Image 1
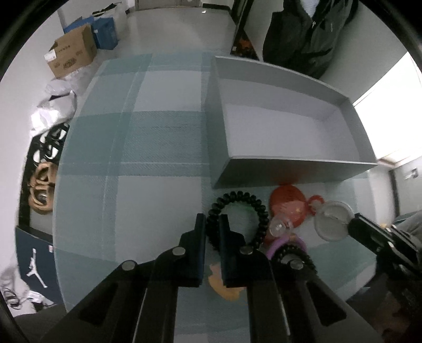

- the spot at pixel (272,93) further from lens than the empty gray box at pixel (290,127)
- No
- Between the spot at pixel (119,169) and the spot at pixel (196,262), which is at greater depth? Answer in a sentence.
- The farther one is the spot at pixel (119,169).
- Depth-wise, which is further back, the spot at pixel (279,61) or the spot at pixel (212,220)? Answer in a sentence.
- The spot at pixel (279,61) is more distant.
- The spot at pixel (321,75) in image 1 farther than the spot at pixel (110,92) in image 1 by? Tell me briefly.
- Looks like 20.3 cm.
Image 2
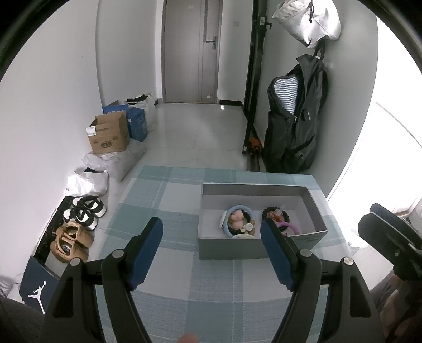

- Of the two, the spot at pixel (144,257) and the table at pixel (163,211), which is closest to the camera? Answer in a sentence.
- The spot at pixel (144,257) is closer to the camera.
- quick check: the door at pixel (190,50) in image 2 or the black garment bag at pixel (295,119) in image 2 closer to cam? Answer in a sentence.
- The black garment bag is nearer.
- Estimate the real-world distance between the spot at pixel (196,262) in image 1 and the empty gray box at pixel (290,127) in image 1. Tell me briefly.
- approx 17.6 cm
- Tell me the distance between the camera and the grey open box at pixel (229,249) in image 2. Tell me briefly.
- 19.2 cm or so.
